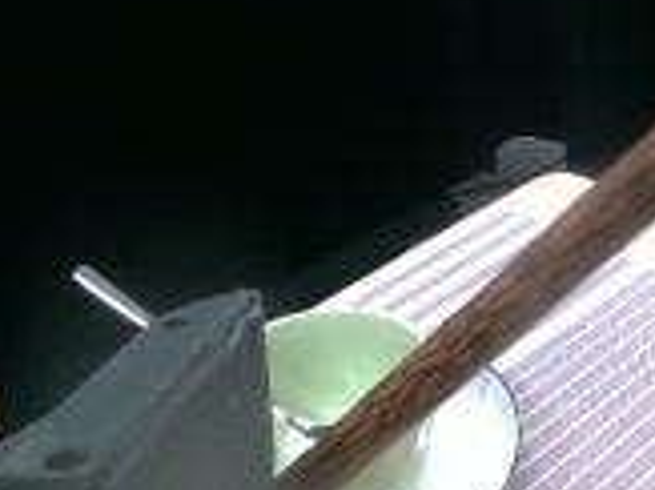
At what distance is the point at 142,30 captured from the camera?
52.85 inches

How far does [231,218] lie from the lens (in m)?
1.513

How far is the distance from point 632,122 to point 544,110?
0.766ft

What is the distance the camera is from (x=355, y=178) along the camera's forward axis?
1632mm

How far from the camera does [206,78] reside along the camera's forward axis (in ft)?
4.643

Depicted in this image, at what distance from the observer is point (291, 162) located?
1.542 metres

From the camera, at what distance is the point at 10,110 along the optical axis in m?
1.276

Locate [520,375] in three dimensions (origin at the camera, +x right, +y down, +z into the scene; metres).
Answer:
(0.107, 0.072, 0.474)

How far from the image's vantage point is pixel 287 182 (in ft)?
5.095

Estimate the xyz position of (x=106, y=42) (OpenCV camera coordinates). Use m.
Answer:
(-0.296, -0.281, 1.318)

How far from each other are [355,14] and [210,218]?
1.398 ft

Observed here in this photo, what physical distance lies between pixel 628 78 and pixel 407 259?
111.8 centimetres

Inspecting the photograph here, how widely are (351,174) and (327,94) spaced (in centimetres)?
15.9

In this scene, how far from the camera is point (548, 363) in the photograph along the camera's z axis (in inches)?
18.73

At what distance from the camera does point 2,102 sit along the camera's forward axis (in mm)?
1266

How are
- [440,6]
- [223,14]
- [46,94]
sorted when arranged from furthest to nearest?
1. [440,6]
2. [223,14]
3. [46,94]

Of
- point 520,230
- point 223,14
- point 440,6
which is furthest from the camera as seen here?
point 440,6

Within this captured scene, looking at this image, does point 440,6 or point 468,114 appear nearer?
point 440,6

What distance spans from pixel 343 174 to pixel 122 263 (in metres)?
0.414

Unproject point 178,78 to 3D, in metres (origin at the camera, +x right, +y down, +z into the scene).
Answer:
(-0.212, -0.248, 1.392)

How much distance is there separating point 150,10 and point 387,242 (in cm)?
62.9

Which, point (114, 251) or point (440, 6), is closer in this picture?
point (114, 251)
